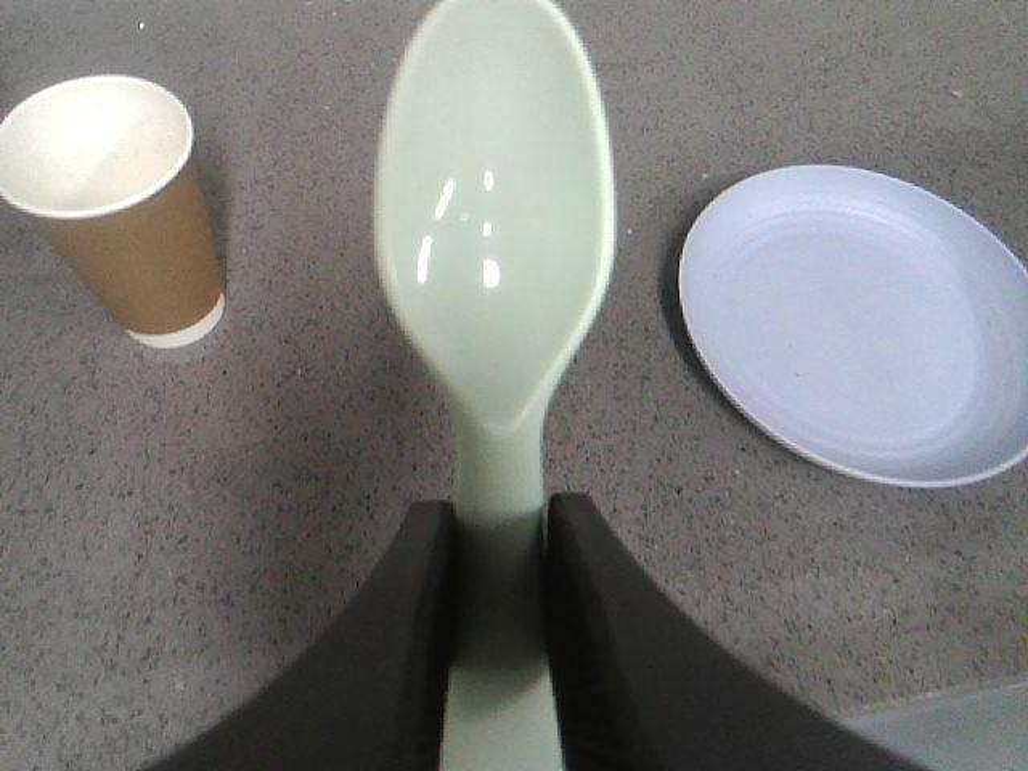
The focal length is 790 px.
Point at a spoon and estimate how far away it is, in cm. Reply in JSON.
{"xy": [493, 185], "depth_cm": 11.6}
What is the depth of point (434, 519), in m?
0.108
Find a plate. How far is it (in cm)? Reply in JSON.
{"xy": [855, 309], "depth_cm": 49.1}
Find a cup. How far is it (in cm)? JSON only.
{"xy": [98, 164], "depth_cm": 41.3}
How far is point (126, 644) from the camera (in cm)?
37.2
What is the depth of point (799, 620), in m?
0.398
